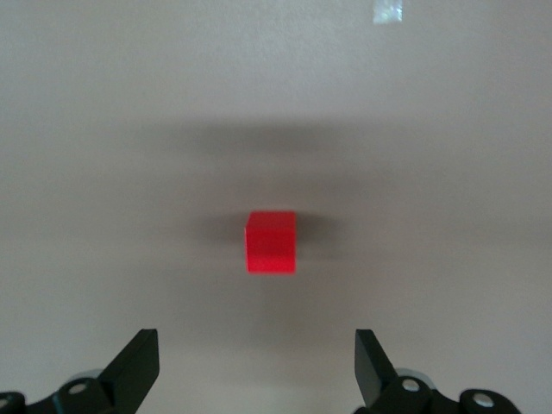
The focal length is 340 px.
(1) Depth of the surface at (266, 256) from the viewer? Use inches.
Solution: 12.3 in from the camera.
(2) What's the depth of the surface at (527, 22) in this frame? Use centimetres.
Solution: Its depth is about 28.5 cm.
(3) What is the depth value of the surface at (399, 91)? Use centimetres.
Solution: 30.7 cm or so.
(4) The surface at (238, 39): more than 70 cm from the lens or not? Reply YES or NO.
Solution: NO
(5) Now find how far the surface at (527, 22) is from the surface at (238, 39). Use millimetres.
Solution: Estimated: 249 mm.
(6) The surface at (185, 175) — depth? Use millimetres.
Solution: Looks like 341 mm.
